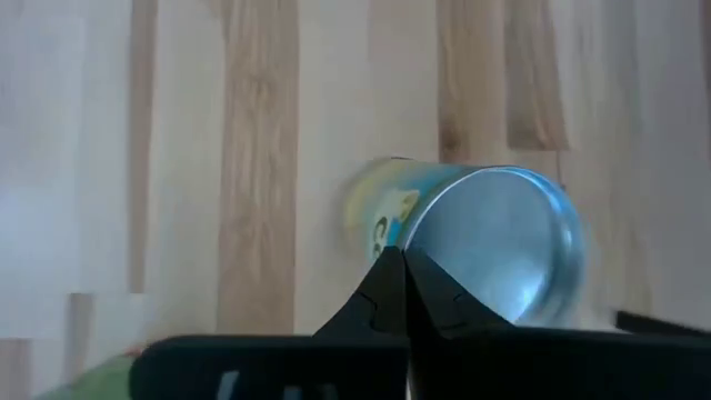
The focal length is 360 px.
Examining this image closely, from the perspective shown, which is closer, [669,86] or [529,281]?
[529,281]

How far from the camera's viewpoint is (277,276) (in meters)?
0.210

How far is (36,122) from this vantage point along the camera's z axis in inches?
8.33

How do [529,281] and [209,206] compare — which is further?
[209,206]

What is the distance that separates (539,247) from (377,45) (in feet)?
0.509

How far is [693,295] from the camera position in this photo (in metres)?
0.217

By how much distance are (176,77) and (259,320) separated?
0.155m

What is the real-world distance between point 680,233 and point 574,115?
9.8cm

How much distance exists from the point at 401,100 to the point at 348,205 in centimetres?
7.2

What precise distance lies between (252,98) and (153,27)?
76 millimetres

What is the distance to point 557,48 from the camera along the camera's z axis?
0.226 metres

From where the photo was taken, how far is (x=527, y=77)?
22.4 cm

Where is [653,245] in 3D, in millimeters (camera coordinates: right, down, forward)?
(183, 27, 219)

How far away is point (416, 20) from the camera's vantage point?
0.224 metres

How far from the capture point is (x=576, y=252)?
0.439 feet

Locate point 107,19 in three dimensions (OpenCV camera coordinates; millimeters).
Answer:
(-155, -112, 217)

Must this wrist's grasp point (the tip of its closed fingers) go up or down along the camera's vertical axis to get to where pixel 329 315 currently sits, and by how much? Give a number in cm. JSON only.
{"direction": "down", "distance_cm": 4.8}

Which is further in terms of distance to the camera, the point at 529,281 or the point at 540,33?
the point at 540,33

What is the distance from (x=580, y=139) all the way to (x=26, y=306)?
1.135 ft

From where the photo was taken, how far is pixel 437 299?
7.0cm

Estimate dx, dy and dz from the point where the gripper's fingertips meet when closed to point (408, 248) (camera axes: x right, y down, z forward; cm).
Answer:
(0.5, -0.4, 0.1)

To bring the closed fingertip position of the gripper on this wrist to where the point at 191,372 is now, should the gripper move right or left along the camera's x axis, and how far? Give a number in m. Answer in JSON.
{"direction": "left", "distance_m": 0.027}

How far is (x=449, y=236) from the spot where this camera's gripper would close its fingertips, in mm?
30

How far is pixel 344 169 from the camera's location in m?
0.216

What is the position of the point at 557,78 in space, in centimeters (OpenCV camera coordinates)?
(12.6, -7.8, 22.4)
